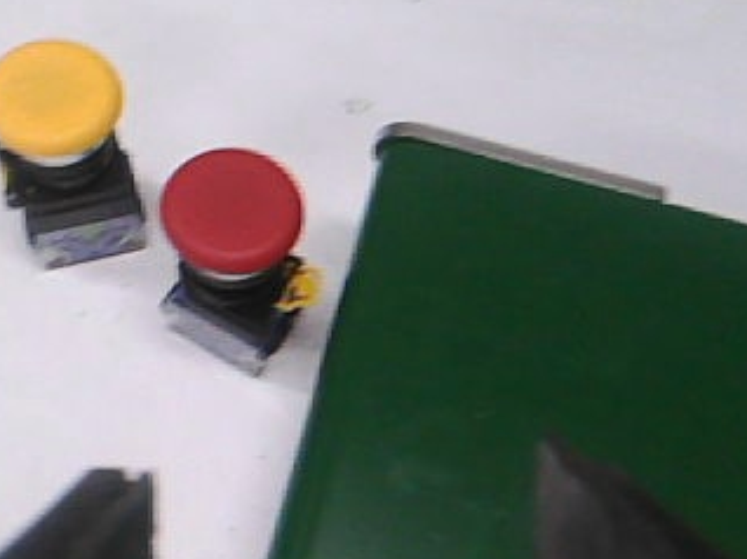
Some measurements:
Q: How wide does the red button @ (233, 207) measure (centimeters)?
A: 3.7 centimetres.
